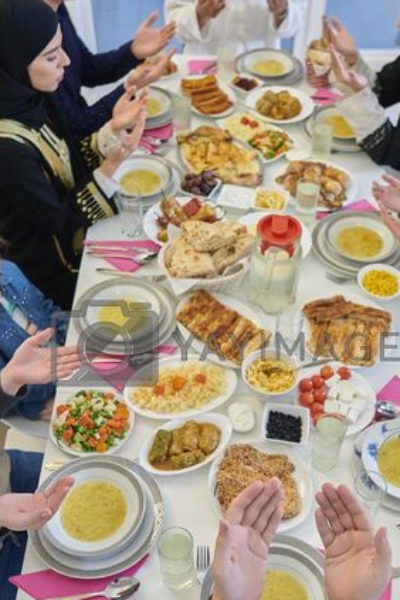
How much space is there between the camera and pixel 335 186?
2314 mm

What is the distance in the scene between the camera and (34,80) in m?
2.15

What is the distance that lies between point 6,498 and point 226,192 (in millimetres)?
1304

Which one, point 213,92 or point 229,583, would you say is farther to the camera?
point 213,92

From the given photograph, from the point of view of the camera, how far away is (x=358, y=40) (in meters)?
4.84

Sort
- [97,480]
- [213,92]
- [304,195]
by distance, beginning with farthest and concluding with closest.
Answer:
[213,92], [304,195], [97,480]

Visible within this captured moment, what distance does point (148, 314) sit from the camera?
1.94 meters

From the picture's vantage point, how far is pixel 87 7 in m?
4.20

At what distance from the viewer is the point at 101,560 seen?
1418mm

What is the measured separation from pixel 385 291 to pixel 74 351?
0.94m

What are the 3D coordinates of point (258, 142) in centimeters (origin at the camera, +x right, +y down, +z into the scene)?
(23, -59, 253)

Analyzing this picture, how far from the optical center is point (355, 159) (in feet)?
8.29

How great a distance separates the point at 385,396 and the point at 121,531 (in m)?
0.79

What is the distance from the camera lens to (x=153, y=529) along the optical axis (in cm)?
147

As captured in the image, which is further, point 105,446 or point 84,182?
point 84,182

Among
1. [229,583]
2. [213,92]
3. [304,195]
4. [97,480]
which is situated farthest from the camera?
[213,92]

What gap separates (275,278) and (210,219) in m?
0.38

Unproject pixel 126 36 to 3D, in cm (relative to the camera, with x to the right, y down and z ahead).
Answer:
(-51, -186, 482)

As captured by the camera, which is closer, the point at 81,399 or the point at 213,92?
the point at 81,399

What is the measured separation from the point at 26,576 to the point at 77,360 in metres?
0.55

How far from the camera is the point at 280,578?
1401 mm

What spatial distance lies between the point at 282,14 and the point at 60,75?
149cm

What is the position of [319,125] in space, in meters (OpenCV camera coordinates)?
(0.45, -0.65, 2.49)
